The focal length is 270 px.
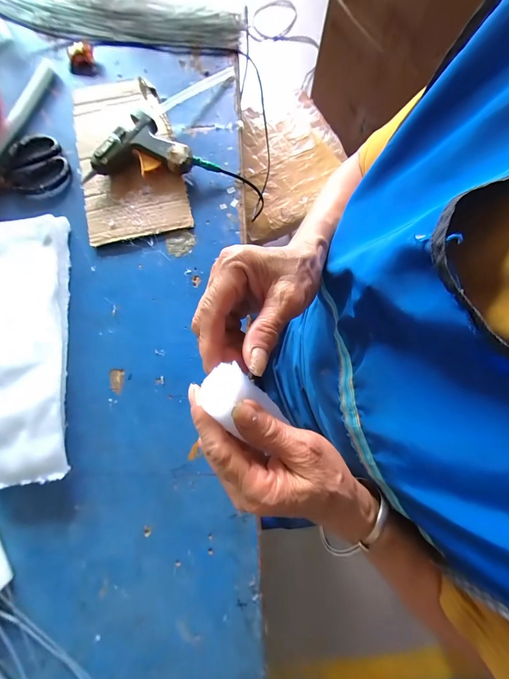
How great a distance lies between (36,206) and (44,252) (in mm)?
112

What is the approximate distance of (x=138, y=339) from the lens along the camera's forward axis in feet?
1.17

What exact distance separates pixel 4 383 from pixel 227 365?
315mm

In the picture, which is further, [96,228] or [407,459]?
[96,228]

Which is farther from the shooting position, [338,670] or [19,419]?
[338,670]

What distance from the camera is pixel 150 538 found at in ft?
1.02

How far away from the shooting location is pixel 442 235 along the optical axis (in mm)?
123

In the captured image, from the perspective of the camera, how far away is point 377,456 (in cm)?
18.6

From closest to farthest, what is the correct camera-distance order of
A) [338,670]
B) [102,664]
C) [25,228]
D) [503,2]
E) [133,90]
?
[503,2]
[102,664]
[25,228]
[133,90]
[338,670]

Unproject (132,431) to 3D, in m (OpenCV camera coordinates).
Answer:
(-0.154, 0.115, 0.335)

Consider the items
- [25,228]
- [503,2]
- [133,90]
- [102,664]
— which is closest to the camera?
[503,2]

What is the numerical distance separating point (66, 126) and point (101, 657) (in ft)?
2.31

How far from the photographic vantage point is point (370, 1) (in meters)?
0.70

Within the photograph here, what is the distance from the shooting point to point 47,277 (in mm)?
347

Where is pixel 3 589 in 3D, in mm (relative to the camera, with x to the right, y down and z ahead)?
(-279, 279, 297)

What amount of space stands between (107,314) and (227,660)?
42.5cm

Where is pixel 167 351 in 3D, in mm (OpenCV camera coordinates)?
(-116, 16, 352)

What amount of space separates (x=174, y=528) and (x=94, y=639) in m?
0.14

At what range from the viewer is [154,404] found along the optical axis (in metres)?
0.34

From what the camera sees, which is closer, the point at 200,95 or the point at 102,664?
the point at 102,664

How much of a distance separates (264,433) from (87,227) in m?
0.40

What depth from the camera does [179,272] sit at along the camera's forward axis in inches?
14.65

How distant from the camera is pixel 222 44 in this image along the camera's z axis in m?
0.44
